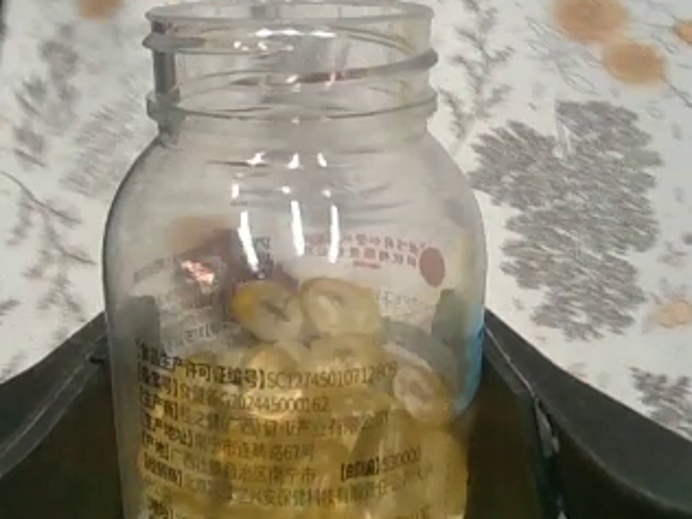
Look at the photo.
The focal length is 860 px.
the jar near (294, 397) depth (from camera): 9.9cm
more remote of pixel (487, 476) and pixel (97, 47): pixel (97, 47)
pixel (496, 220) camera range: 40.1cm
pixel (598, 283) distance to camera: 38.0cm
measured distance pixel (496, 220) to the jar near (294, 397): 31.3cm
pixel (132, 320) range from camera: 10.7cm
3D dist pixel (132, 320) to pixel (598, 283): 30.5cm
